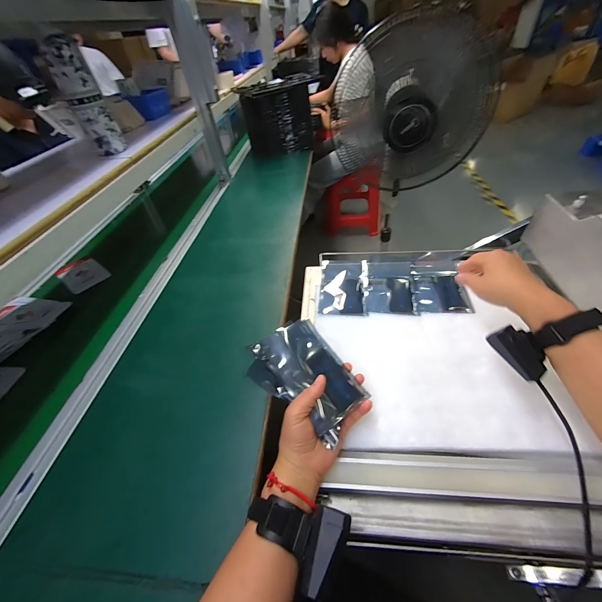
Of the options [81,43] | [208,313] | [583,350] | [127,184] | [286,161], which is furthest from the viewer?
[81,43]

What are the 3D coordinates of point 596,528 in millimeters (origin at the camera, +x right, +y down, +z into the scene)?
(338, 260, 315)

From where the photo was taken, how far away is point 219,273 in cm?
65.0

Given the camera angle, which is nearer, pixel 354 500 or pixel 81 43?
pixel 354 500

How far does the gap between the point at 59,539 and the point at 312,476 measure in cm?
32.3

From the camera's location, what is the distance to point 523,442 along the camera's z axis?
0.349 metres

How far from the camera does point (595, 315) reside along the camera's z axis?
12.36 inches

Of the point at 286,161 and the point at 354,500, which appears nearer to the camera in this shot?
the point at 354,500

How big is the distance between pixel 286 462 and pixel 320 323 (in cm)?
24.8

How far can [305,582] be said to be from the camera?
0.825 ft

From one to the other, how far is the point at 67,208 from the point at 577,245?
2.795 ft

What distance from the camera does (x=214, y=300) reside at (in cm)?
58.5

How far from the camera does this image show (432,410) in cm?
38.8

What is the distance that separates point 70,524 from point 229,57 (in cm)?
179.7

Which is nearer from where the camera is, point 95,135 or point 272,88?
point 95,135

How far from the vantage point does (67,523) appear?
347 mm

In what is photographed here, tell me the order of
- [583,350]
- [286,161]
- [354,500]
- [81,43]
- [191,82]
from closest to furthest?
[583,350] → [354,500] → [191,82] → [286,161] → [81,43]

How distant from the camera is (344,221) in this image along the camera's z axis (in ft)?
6.350

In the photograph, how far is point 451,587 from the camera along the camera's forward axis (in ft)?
2.212

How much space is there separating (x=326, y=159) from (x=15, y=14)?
139.3 cm

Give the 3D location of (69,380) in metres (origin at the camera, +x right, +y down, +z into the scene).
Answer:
(-0.403, 0.140, 0.482)

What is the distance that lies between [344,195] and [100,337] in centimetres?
163.5

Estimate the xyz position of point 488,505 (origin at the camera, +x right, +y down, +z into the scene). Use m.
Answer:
(0.223, 0.243, 0.328)
